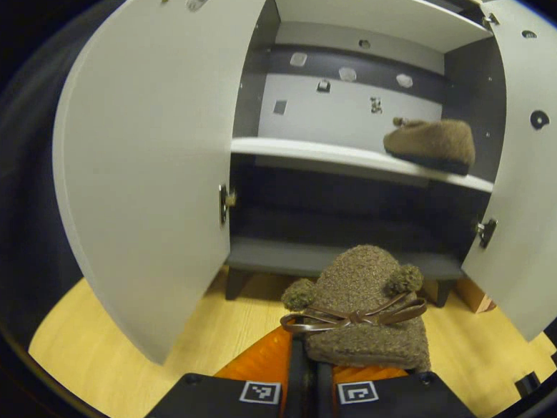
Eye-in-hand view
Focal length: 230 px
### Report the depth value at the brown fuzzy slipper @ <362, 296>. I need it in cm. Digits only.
11.4

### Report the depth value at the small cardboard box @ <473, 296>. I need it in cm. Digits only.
36.6

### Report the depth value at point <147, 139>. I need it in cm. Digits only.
15.1

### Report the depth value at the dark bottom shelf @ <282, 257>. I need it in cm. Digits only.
40.8

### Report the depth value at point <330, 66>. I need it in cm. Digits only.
48.1

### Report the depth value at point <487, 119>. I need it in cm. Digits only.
27.6

